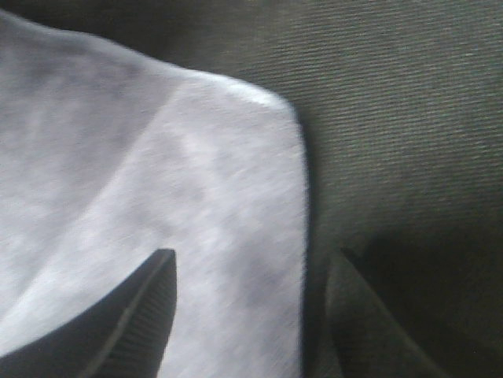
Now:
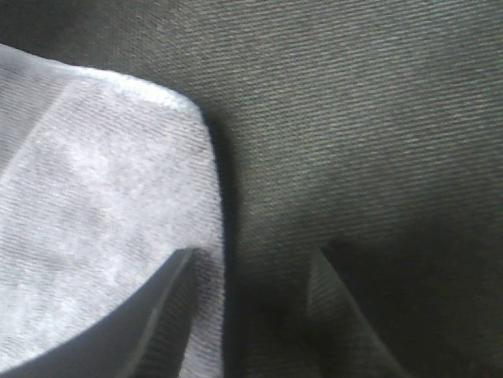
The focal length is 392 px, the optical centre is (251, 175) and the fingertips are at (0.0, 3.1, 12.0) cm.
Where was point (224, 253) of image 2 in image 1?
[306, 234]
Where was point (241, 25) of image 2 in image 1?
[328, 38]
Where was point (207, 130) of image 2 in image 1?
[299, 128]
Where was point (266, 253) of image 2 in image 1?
[340, 238]
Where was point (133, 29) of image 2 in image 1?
[235, 39]
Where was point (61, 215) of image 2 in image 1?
[174, 192]
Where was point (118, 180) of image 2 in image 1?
[221, 167]
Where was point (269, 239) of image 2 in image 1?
[344, 226]
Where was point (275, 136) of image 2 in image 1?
[354, 137]
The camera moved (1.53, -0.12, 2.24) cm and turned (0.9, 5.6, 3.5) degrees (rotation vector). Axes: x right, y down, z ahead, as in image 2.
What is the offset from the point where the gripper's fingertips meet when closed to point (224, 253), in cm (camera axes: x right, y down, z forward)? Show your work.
In image 1: (306, 234)
Lens distortion: small
Without the rotation = (306, 234) rotated by (-0.9, -5.6, -3.5) degrees = (271, 237)
Shift in x = 271 - 224 = 47 px
Pixels from centre = 271 - 251 = 20 px
Depth = (focal length * move right - pixels from centre * move ahead) / shift = (392 * 1.53 - 20 * 2.24) / 47 = (599.76 - 44.8) / 47 = 554.96 / 47 = 11.8 cm
Right of the camera = (x - centre x) * depth / focal length = (224 - 251) * 11.8 / 392 = -0.8 cm
Down from the camera = (y - centre y) * depth / focal length = (253 - 175) * 11.8 / 392 = 2.3 cm
From the fingertips = (right, down, depth) - fingertips = (-0.8, 2.3, 11.8) - (0.0, 3.1, 12.0) = (-0.8, -0.8, -0.2) cm
Would the fingertips close on that exact spot? yes
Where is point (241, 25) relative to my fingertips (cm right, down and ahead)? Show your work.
In image 1: (328, 38)
Lens distortion: small
Without the rotation = (328, 38) rotated by (-0.9, -5.6, -3.5) degrees = (280, 43)
Shift in x = 280 - 241 = 39 px
Pixels from centre = 280 - 251 = 29 px
Depth = (focal length * move right - pixels from centre * move ahead) / shift = (392 * 1.53 - 29 * 2.24) / 39 = (599.76 - 64.96) / 39 = 534.8 / 39 = 13.7 cm
Right of the camera = (x - centre x) * depth / focal length = (241 - 251) * 13.7 / 392 = -0.3 cm
Down from the camera = (y - centre y) * depth / focal length = (25 - 175) * 13.7 / 392 = -5.2 cm
From the fingertips = (right, down, depth) - fingertips = (-0.3, -5.2, 13.7) - (0.0, 3.1, 12.0) = (-0.3, -8.3, 1.7) cm
Would the fingertips close on that exact spot? no
